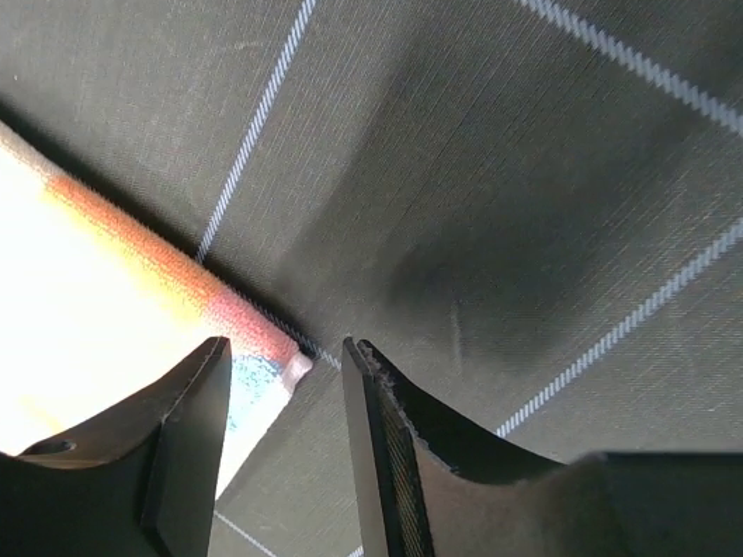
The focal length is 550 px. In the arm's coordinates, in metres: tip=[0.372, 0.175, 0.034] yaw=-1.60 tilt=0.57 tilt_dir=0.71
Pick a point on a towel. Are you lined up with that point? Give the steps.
Towel: pixel (14, 306)
Spot straight below the gripper: (313, 313)
Error right in the image ≈ -0.116 m
Error up in the image ≈ -0.019 m
Image right, in the arm's axes = (cos(yaw), sin(yaw)) = (cos(-1.60), sin(-1.60)) = (-0.029, -1.000)
Image up, in the arm's axes = (-sin(yaw), cos(yaw)) = (1.000, -0.029)
Move = error right * image right + error up * image up = -0.116 * (-0.029, -1.000) + (-0.019) * (1.000, -0.029) = (-0.016, 0.117) m
Goal = tip + move = (0.372, 0.175) + (-0.016, 0.117) = (0.356, 0.292) m
Length of the move = sqrt((-0.016)^2 + 0.117^2) = 0.118 m
Lined up (within 0.02 m)? 0.118 >= 0.02, so no
